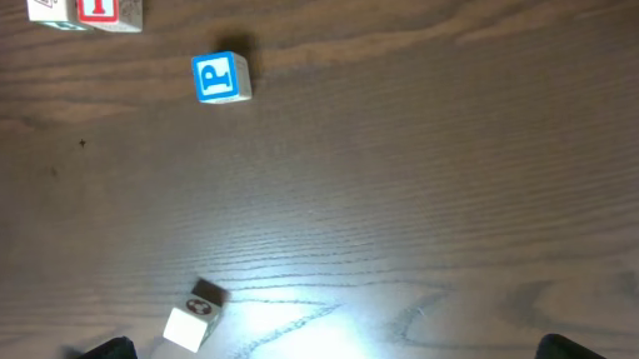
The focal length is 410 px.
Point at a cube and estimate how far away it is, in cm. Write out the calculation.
Pixel: (221, 68)
Edge pixels: (217, 53), (226, 102)
Size in pixels = sqrt((226 - 217)**2 + (102 - 53)**2) = 50 px
True size ~ 3.2 cm
Distance from the camera = focal length * true size / size in pixels = 410 * 3.2 / 50 = 26.2 cm
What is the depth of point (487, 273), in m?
0.310
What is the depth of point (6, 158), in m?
0.343
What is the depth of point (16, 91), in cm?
32.8
